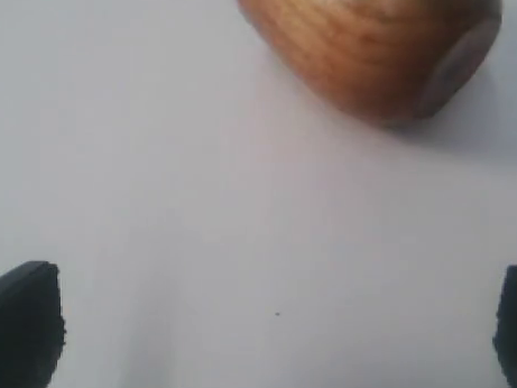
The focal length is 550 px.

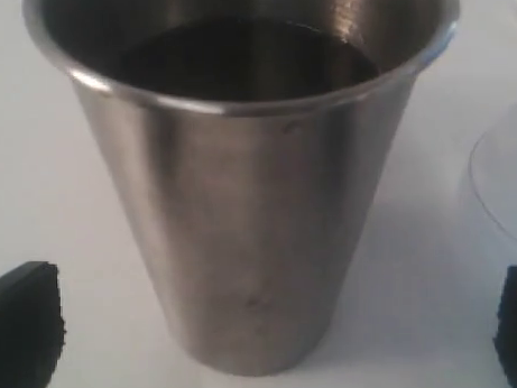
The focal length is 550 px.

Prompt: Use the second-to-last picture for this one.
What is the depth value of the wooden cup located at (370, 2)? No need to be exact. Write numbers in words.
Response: Six inches.

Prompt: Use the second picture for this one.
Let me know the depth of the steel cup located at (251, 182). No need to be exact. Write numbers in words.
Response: Four inches.

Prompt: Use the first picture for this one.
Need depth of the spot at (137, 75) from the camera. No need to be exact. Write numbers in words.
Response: Nine inches.

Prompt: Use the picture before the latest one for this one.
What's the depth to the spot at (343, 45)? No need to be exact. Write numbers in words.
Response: Six inches.

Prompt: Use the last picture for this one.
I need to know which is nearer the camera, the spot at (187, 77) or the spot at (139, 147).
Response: The spot at (139, 147).

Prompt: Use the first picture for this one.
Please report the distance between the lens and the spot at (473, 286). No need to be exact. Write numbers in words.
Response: Seven inches.

